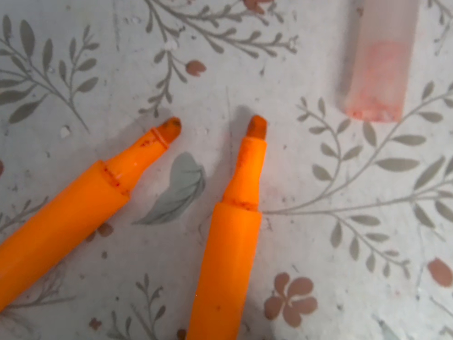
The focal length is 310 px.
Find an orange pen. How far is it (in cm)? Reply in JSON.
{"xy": [91, 200], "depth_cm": 9.0}
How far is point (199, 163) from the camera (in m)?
0.101
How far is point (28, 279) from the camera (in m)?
0.095
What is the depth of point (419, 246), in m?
0.098
